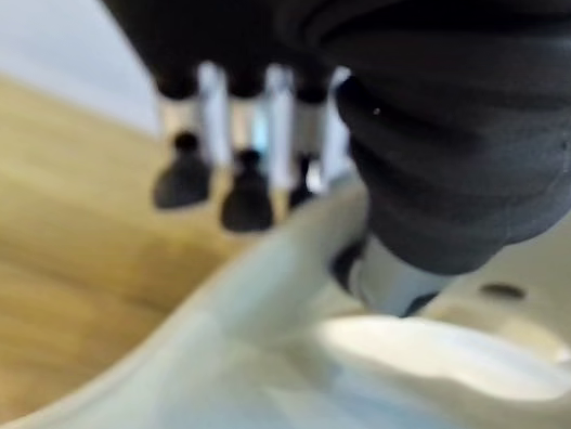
Q1. Distance of point [422, 289] from camera < 20 centimetres? Reply YES or NO.
A1. YES

Q2. How far does point [422, 289] sit from point [535, 392]? Reply in plain English.
A2. It's about 12.7 centimetres.

Q3. Is point [543, 189] more than 10 centimetres from where the picture was taken? Reply YES or NO.
A3. NO

